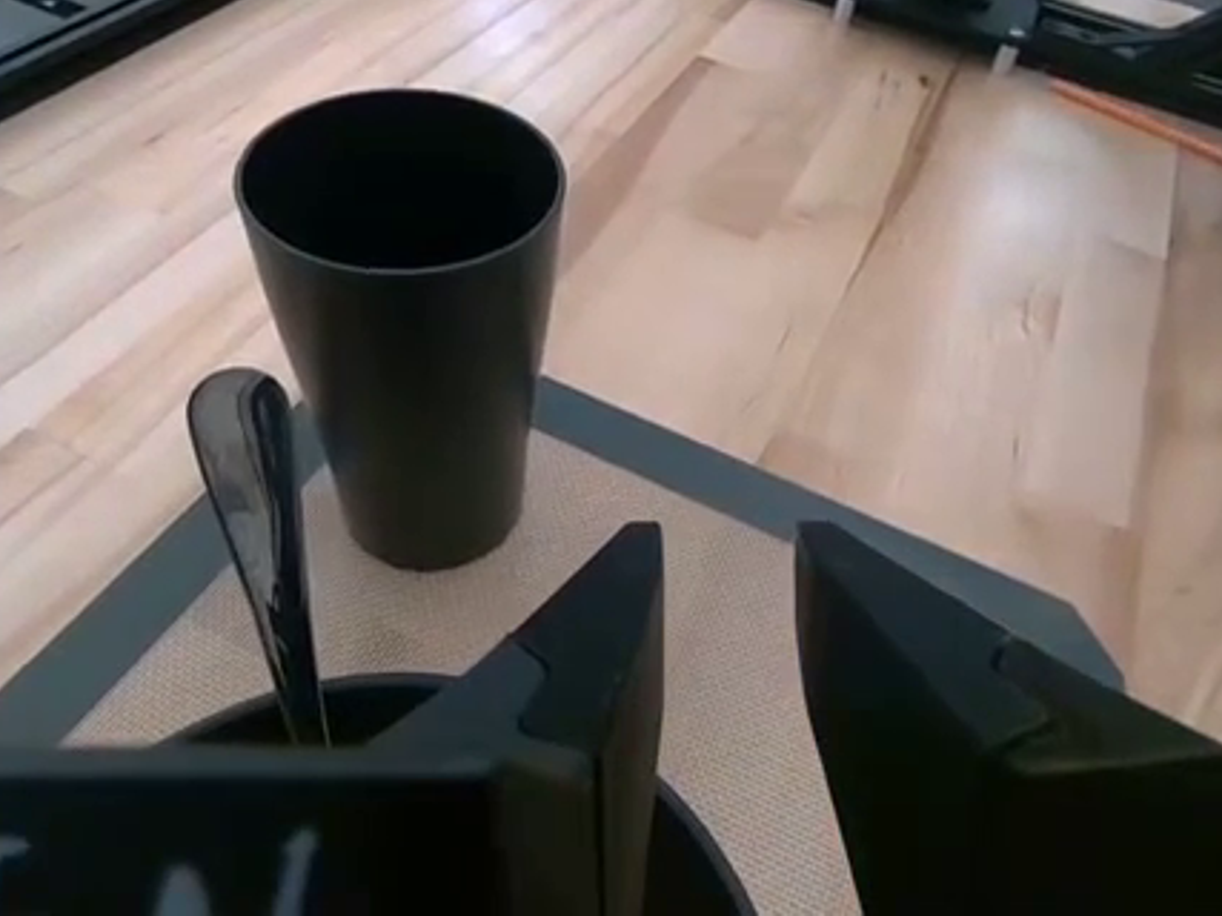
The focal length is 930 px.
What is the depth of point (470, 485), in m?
0.272
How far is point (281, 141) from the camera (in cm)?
23.2
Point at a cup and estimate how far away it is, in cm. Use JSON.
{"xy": [407, 310], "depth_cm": 20.8}
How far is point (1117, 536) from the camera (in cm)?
34.7
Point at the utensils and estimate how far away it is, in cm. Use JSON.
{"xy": [264, 542], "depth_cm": 18.4}
